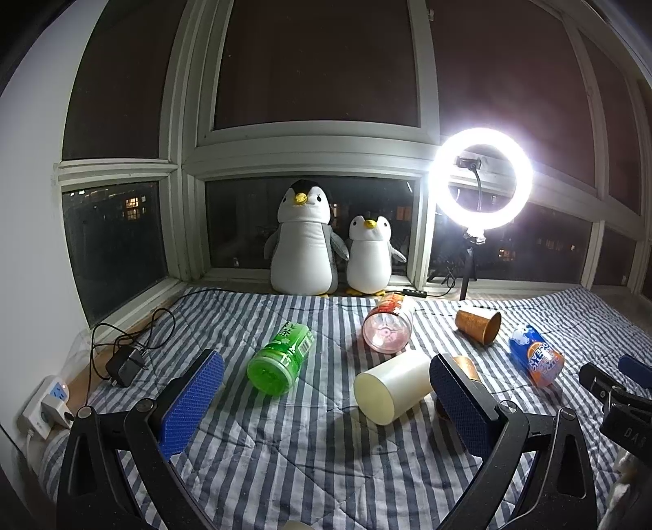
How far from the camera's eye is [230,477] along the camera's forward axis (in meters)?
0.194

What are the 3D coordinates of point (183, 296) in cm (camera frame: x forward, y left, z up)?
(59.0, 38.2, -5.0)

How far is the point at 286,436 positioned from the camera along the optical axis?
0.260m

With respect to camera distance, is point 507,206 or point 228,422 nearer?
point 228,422

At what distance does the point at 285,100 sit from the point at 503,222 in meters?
0.679

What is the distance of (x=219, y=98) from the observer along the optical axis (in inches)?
22.31

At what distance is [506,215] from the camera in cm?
51.2

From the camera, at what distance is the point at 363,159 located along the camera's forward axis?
59.6 centimetres

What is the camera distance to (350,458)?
0.232m

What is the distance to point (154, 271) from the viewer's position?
0.639 metres

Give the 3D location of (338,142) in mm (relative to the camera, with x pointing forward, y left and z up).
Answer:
(583, -29, 351)

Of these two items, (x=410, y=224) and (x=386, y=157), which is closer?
(x=386, y=157)

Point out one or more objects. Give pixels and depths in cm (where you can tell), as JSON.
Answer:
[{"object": "pink bottle", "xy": [387, 328], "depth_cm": 41.1}, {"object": "blue-orange can", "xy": [537, 356]}, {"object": "cream cup", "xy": [393, 384], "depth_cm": 26.4}, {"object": "green bottle", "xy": [281, 359], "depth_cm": 31.8}]

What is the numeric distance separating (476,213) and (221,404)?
67.6 cm

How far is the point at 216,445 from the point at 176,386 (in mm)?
235

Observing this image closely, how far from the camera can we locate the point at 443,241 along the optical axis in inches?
27.11

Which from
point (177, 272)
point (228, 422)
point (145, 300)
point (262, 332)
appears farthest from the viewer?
point (177, 272)

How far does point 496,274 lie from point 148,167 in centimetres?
113.8
